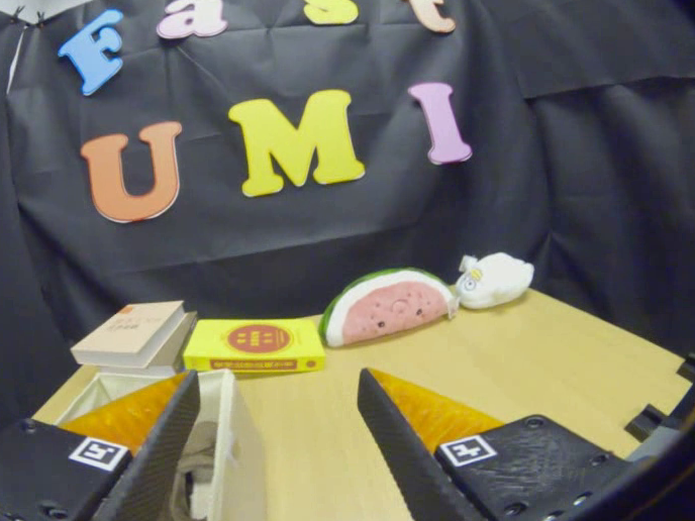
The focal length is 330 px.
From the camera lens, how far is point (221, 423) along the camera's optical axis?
25.3cm

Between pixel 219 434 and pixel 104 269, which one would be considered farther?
pixel 104 269

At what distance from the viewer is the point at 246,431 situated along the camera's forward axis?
315mm

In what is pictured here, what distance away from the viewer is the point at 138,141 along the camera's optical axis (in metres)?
0.79

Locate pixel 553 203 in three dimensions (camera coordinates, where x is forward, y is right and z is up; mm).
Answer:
(1034, 796, 215)

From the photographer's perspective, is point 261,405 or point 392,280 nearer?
point 261,405

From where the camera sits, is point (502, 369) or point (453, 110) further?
point (453, 110)

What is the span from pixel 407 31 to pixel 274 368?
1226mm

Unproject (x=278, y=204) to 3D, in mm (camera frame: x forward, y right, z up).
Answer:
(897, -194, 182)

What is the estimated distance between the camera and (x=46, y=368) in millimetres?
633

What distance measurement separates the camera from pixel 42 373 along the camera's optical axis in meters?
0.61

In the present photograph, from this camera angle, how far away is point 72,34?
605 mm

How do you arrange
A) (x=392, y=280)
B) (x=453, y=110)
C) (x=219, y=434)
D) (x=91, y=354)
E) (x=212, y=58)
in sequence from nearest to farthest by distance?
(x=219, y=434)
(x=91, y=354)
(x=392, y=280)
(x=212, y=58)
(x=453, y=110)

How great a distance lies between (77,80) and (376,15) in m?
1.15

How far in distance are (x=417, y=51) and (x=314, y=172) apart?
63.5cm

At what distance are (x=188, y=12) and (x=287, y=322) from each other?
1.23m

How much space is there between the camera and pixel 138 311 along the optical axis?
647 mm

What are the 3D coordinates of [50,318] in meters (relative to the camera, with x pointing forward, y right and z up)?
(0.709, -0.941, -0.258)

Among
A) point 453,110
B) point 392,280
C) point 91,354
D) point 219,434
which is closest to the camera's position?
point 219,434

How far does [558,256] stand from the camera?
1.07 m

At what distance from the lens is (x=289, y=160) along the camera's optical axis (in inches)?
34.64

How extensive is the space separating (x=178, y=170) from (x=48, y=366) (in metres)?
0.86

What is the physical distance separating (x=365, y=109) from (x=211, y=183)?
531mm
